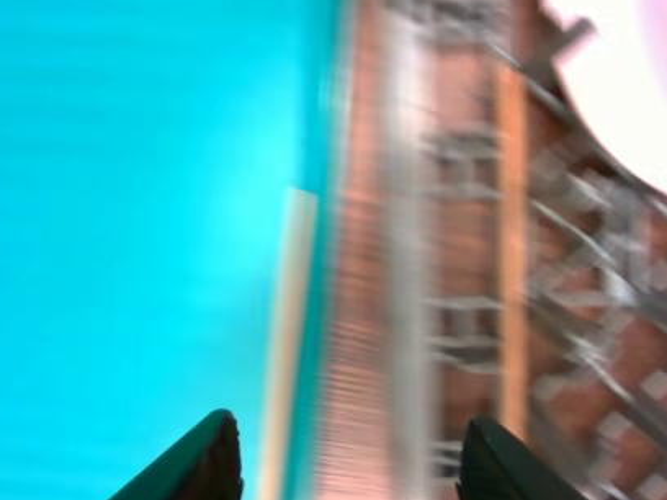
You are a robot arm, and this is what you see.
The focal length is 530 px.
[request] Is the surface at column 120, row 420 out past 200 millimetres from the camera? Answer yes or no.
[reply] Yes.
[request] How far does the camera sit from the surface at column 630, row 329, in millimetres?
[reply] 253 millimetres.
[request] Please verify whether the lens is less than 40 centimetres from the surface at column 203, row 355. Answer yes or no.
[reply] Yes.
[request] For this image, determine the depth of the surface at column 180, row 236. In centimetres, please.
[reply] 27 centimetres.
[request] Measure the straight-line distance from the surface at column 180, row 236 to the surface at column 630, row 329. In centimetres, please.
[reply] 23 centimetres.
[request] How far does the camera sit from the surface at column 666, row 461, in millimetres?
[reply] 260 millimetres.
